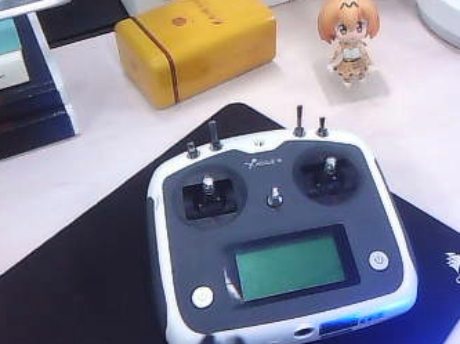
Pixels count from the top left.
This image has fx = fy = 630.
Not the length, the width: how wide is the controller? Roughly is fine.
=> 171 mm
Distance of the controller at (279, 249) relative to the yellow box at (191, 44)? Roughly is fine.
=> 227 mm
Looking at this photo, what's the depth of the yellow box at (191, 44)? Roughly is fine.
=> 570 mm
